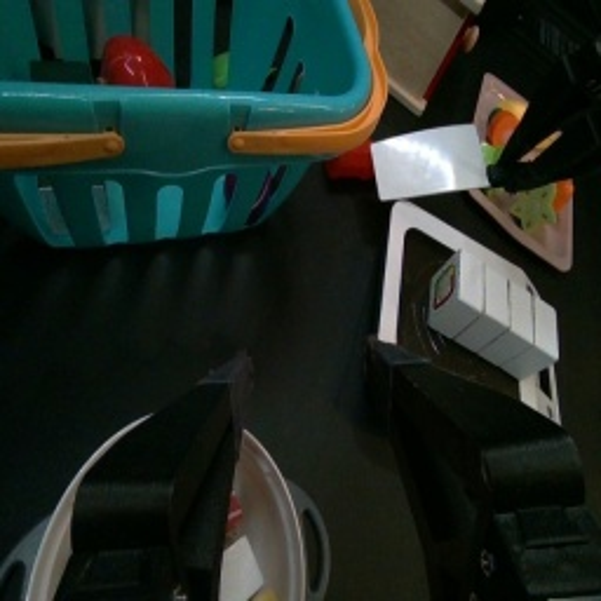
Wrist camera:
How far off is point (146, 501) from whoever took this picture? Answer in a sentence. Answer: I'd estimate 7.0 cm.
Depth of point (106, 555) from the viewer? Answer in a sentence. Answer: It's roughly 6.9 cm from the lens.
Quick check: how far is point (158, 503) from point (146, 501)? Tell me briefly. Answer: Roughly 0.2 cm in a straight line.
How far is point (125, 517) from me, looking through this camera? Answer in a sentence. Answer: The camera is 6.9 cm from point (125, 517).
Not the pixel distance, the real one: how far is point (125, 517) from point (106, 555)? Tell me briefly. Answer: 0.7 cm or so.
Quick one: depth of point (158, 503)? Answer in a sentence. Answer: I'd estimate 6.9 cm.
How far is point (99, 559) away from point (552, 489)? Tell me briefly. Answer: Around 8.8 cm, point to point.
